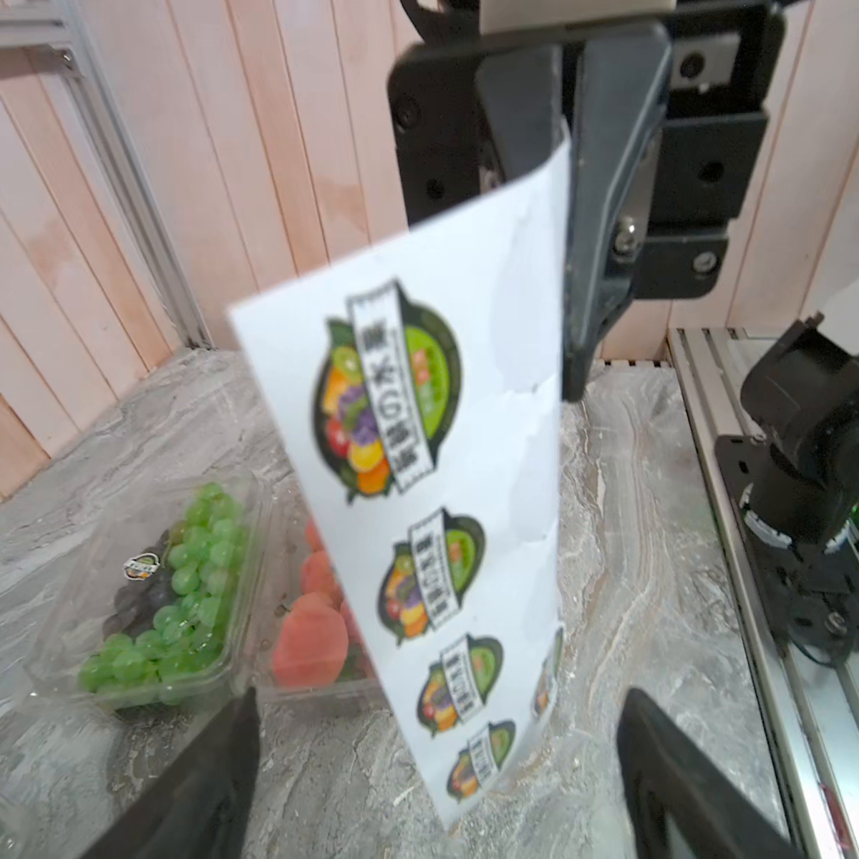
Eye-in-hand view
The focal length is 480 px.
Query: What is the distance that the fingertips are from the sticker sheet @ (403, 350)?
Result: Approximately 2.8 inches.
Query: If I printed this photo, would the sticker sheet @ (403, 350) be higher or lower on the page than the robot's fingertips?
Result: Higher.
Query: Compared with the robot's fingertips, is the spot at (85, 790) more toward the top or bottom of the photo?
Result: Bottom.
